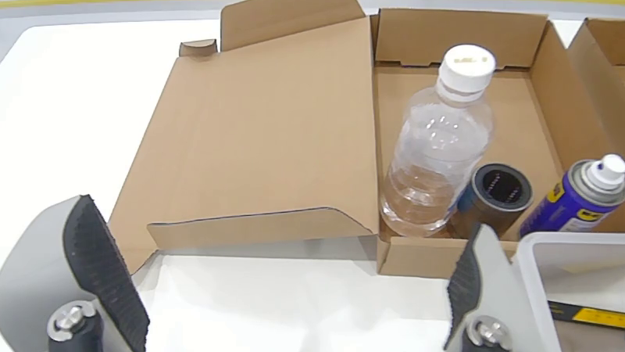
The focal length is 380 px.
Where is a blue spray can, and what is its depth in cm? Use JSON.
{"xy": [580, 193], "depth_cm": 27.6}
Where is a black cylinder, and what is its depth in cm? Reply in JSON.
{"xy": [498, 190], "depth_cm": 32.3}
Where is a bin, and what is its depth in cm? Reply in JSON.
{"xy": [531, 266], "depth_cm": 24.4}
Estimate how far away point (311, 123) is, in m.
0.384
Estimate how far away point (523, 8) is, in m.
1.954
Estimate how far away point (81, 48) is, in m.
0.556
